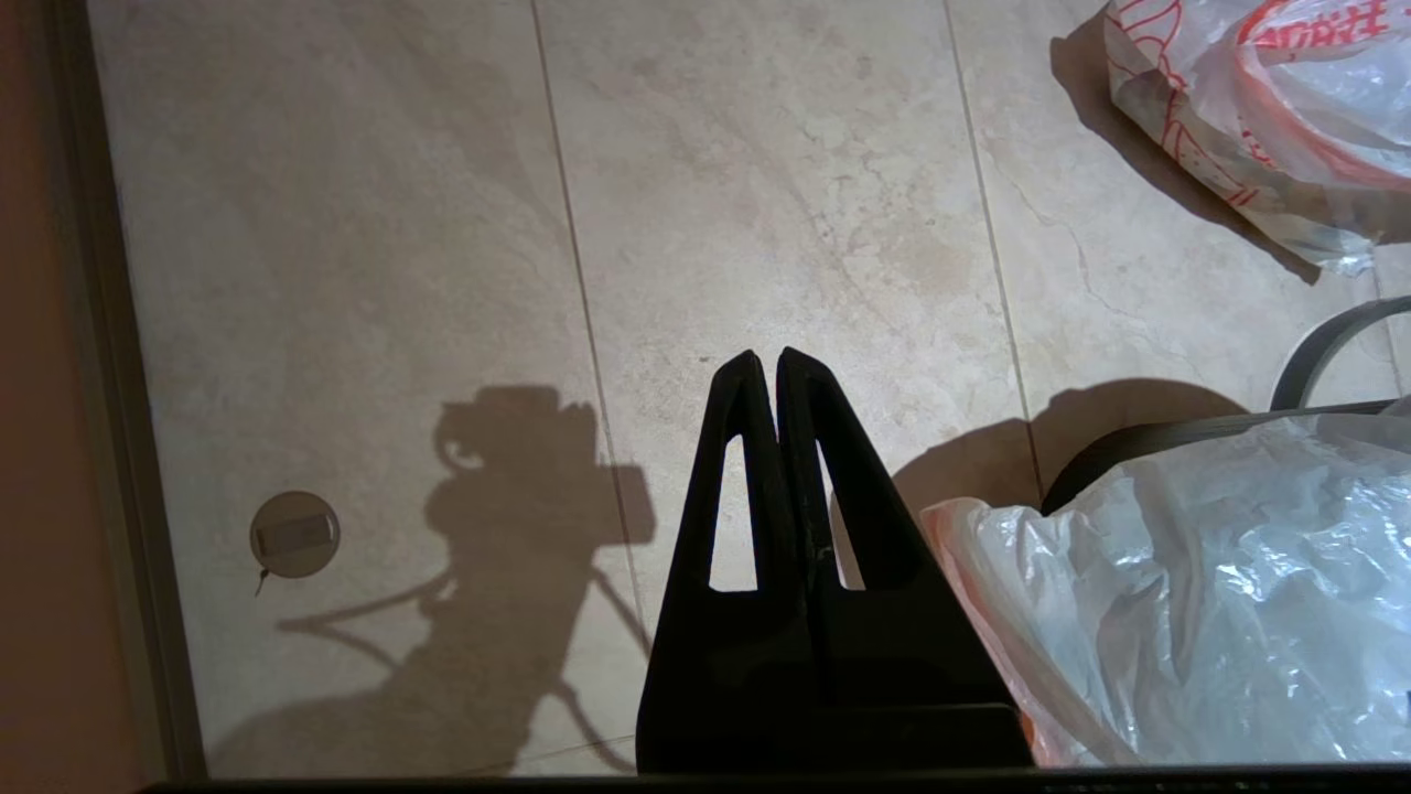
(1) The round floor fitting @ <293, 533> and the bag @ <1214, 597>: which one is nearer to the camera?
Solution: bag
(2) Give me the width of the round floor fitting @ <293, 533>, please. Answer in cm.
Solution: 6.0
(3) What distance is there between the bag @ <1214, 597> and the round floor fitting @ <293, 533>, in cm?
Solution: 52.4
